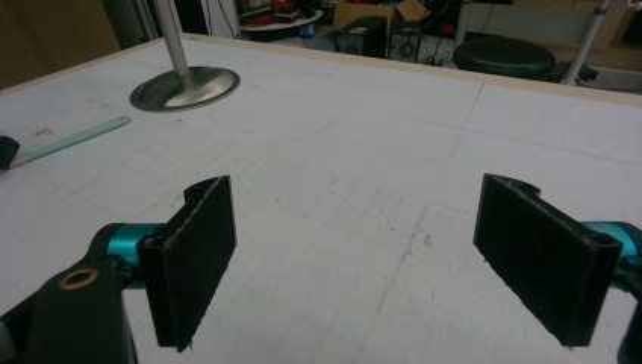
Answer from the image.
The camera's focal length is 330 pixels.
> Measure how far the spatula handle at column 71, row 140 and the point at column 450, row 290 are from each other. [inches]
Close to 16 inches.
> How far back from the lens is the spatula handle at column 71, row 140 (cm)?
Estimated at 36 centimeters.
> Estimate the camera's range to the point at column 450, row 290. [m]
Close to 0.19 meters.
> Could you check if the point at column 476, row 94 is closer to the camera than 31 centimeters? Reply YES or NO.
NO
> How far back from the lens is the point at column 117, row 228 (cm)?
I'd say 8 centimeters.
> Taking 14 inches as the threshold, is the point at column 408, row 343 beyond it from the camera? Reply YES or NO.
NO
